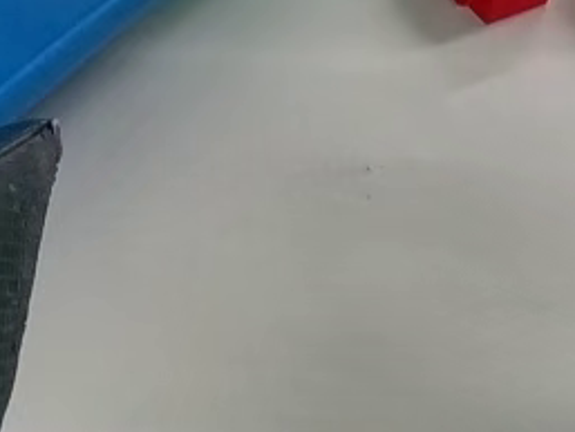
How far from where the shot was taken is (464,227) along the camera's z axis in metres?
0.17

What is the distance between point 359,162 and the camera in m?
0.19

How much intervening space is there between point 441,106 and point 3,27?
9.5 cm

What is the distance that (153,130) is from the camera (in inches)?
7.62

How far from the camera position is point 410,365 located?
0.514 feet

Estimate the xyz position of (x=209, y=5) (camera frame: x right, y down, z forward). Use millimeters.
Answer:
(-20, -54, 219)

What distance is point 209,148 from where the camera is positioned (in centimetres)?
19.0

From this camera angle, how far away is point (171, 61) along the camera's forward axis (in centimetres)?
20.8

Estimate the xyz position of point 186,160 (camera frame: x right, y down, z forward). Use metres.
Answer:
(-0.021, -0.012, 0.188)

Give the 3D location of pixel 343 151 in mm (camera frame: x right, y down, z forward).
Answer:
(12, -14, 188)

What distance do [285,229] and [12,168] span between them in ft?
0.31

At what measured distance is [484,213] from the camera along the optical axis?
17.7cm

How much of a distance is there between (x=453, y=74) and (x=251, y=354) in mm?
84

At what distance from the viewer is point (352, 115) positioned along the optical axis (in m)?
0.20

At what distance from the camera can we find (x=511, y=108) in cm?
19.6

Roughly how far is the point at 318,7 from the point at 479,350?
10.0 cm

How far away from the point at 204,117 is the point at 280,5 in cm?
4.2
